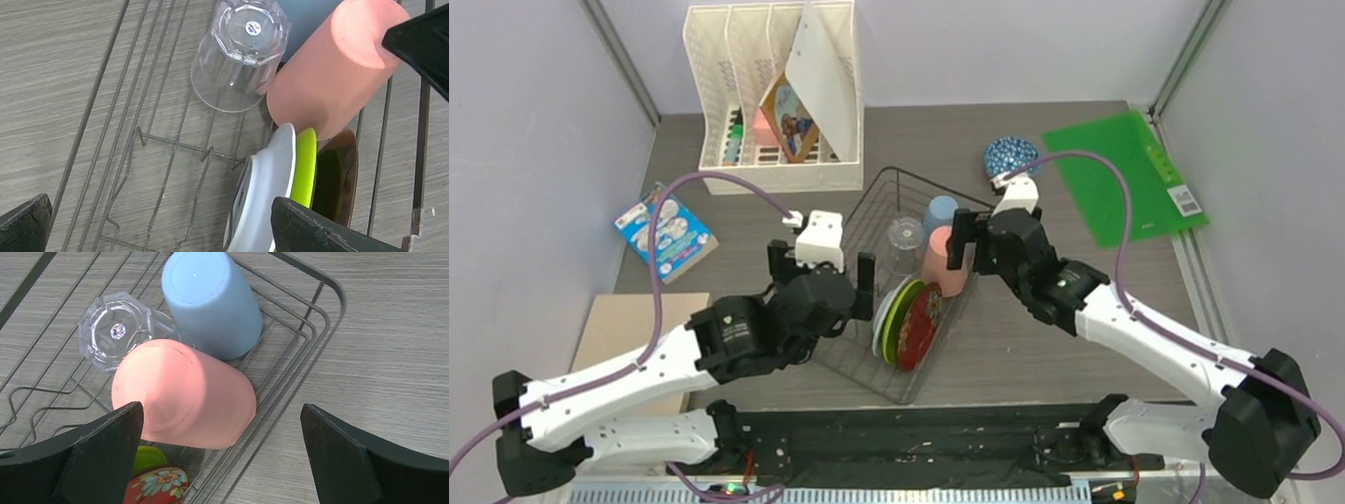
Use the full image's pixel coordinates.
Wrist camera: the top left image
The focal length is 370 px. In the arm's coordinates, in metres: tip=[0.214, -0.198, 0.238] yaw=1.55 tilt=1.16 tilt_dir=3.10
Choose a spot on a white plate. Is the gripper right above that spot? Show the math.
White plate: pixel (264, 204)
Where the gripper would land: (158, 243)
Offset right in the picture ≈ 0.071 m
Offset up in the picture ≈ 0.018 m
Picture right, in the arm's axes = (cos(yaw), sin(yaw)) = (cos(1.55), sin(1.55)) = (0.021, 1.000)
Picture up, in the arm's axes = (-sin(yaw), cos(yaw)) = (-1.000, 0.021)
Move = offset right * picture right + offset up * picture up = 0.071 * (0.021, 1.000) + 0.018 * (-1.000, 0.021) = (-0.017, 0.071) m
New position = tip + move = (0.214, -0.198) + (-0.017, 0.071) = (0.197, -0.127) m
Distance to move = sqrt((-0.017)^2 + 0.071^2) = 0.073 m
Lined up (within 0.02 m)? 0.073 >= 0.02, so no
